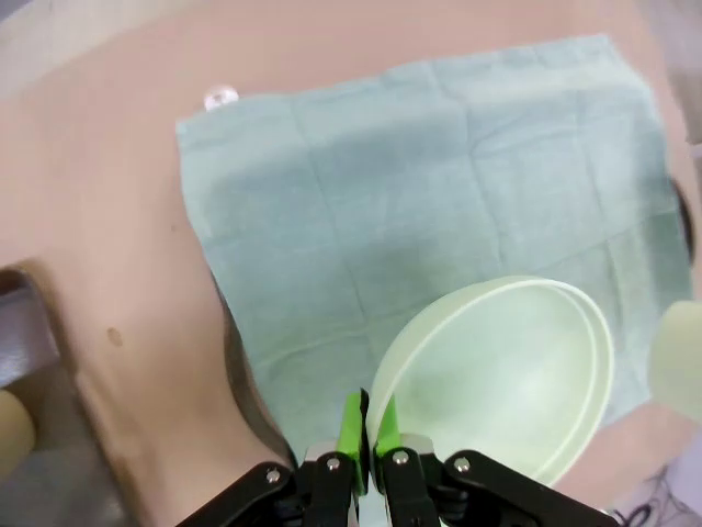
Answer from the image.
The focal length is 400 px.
In this photo, does pixel <546, 407> lie less than 8 cm from the point the shot was taken from? (Y/N) -> N
I'd like the distance from the camera to pixel <338, 374>. [cm] Number only. -> 27.3
What's the distance from my viewpoint to pixel <44, 119>, in cm? Number only. -> 22.3
What's the distance to pixel <126, 164> from the camera position, in cm? Number only. -> 24.2
Pixel <126, 164> to pixel <338, 374>, how far, in cm? Number only. -> 21.1
